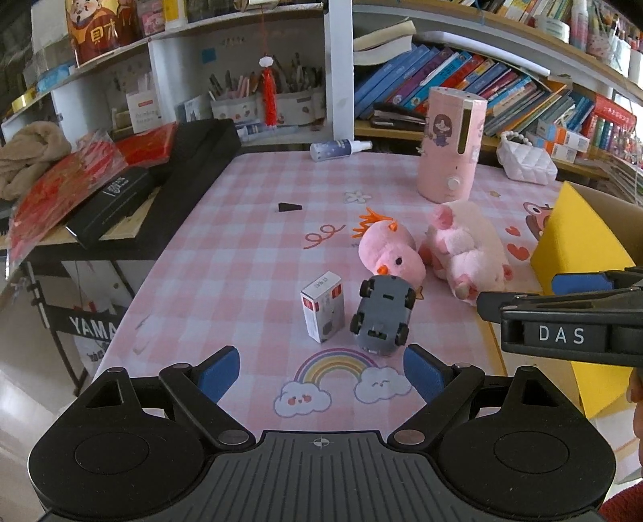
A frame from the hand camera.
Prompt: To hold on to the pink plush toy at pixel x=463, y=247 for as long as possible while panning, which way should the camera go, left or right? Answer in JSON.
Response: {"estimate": "right"}

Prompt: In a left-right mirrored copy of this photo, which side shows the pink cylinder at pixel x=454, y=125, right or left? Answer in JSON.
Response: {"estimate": "left"}

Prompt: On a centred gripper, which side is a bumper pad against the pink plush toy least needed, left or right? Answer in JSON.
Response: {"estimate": "left"}

